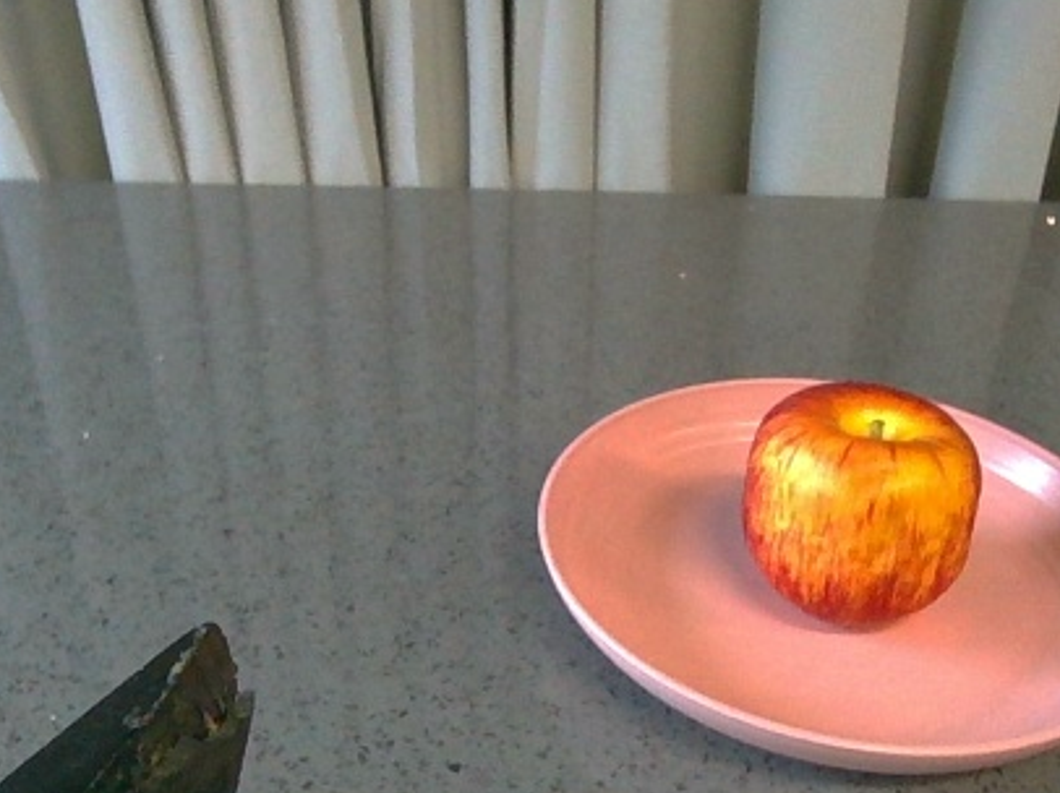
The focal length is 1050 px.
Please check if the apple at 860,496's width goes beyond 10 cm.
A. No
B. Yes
A. No
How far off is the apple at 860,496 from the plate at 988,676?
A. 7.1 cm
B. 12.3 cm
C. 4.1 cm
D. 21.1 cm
A. 7.1 cm
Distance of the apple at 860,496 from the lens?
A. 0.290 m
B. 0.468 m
A. 0.290 m
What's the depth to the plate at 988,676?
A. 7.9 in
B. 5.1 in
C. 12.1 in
C. 12.1 in
